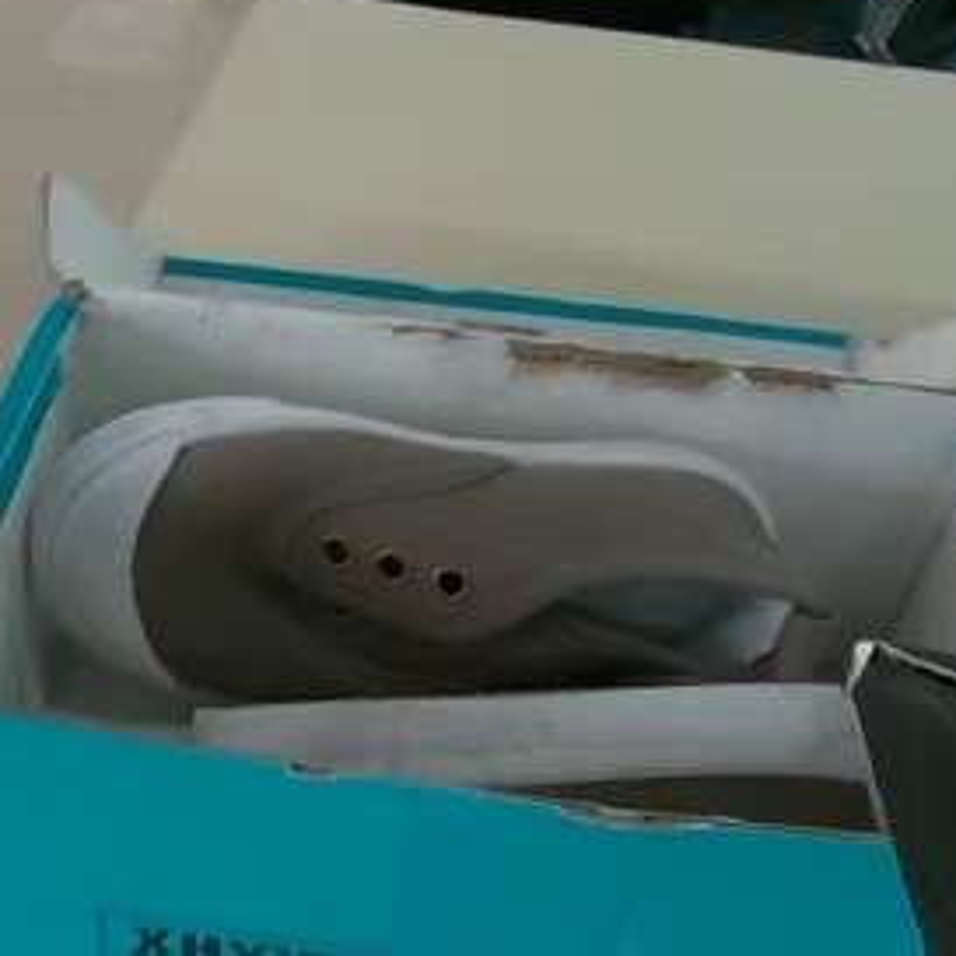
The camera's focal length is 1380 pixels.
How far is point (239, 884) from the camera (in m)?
0.23
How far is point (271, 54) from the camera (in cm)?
59.2
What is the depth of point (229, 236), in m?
0.48
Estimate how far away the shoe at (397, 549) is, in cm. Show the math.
Physical size ≈ 14.4 cm
Edges: (29, 549), (775, 549)
Size in the image = 775 - 29 = 746 px
Depth = focal length * physical size / size in the image = 1380 * 14.4 / 746 = 26.6 cm
